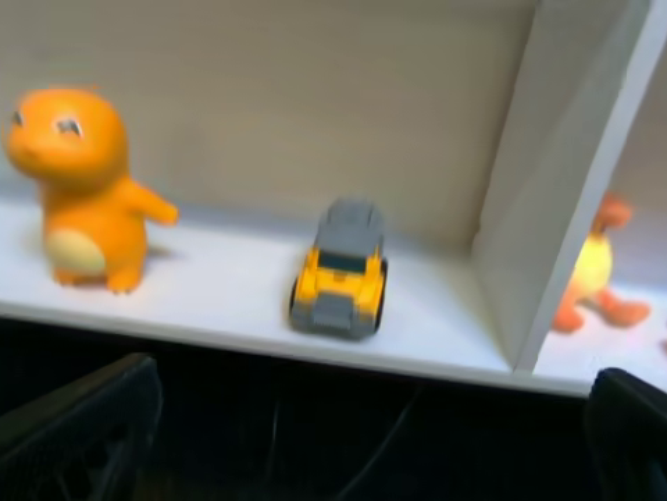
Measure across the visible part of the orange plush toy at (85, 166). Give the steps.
Real span ≈ 13.9 cm
Edges: (56, 90), (133, 288)
Span in pixels = √((133 − 56)² + (288 − 90)²) = 212 px
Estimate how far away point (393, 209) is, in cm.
45.9
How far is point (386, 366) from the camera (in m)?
0.31
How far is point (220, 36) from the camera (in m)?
0.39
